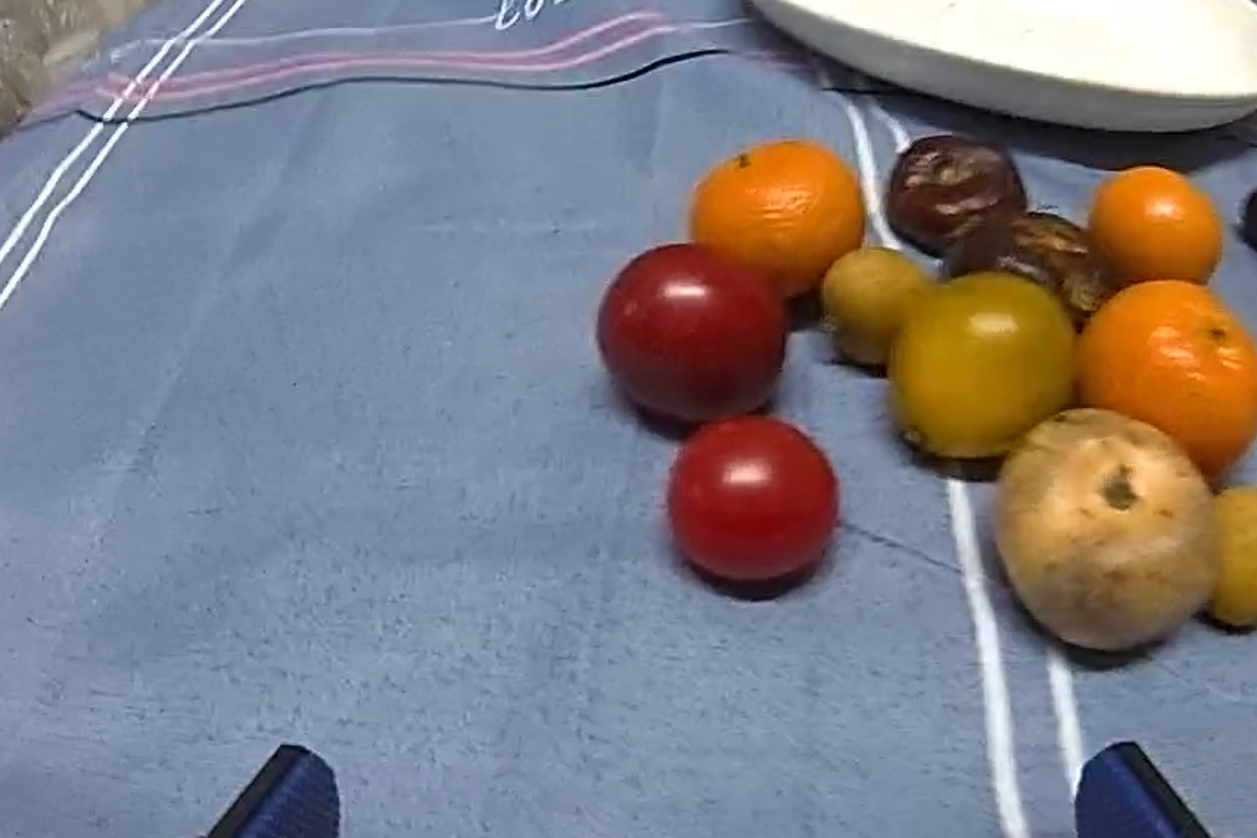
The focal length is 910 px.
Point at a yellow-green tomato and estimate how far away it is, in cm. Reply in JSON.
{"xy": [982, 364], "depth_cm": 17.3}
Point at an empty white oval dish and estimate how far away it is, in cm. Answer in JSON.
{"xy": [1008, 8], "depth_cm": 36.2}
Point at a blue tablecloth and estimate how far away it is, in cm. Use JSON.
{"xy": [411, 619], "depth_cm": 16.7}
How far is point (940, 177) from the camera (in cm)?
23.9
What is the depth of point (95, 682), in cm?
15.5
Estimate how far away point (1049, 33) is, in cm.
34.7
